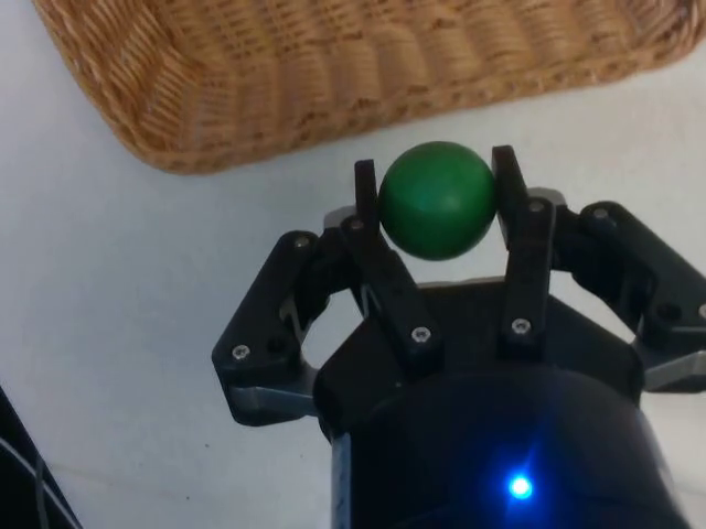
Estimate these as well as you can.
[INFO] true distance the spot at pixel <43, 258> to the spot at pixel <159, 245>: 8.4 centimeters
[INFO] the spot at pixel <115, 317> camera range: 50.3 centimeters
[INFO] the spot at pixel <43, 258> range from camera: 47.0 centimeters
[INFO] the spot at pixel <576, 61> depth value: 31.3 centimeters
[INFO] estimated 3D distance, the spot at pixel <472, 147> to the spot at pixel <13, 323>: 36.3 centimeters
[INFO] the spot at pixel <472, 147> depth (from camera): 40.8 centimeters
